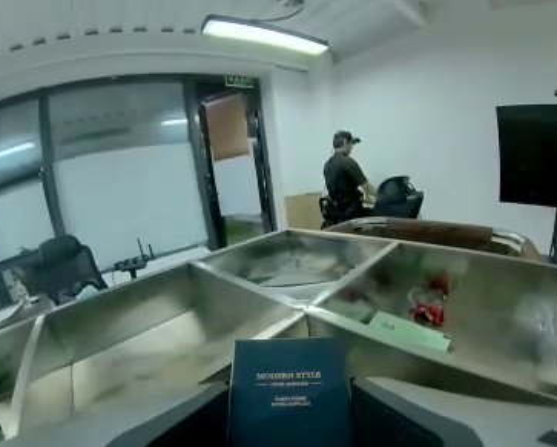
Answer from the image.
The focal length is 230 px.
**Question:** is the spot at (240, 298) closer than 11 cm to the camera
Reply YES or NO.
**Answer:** NO

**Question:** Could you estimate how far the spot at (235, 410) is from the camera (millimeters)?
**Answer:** 85 mm

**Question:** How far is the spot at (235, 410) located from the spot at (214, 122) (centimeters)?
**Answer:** 332.1 cm

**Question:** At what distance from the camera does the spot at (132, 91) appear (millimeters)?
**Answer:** 2422 mm

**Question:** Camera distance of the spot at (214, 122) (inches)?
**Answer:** 117.1 in

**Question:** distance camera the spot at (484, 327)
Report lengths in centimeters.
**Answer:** 20.1 cm

